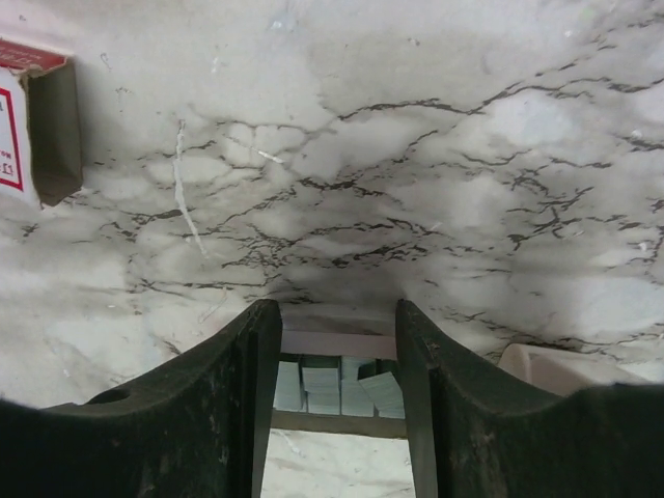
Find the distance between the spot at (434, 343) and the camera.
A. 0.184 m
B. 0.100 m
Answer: B. 0.100 m
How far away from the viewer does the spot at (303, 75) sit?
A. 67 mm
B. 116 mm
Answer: B. 116 mm
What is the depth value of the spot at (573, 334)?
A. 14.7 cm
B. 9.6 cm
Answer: A. 14.7 cm
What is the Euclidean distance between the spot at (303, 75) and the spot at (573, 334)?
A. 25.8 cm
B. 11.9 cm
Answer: B. 11.9 cm
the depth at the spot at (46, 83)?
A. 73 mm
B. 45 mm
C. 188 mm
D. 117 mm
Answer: D. 117 mm
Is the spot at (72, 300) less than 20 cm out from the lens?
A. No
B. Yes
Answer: B. Yes
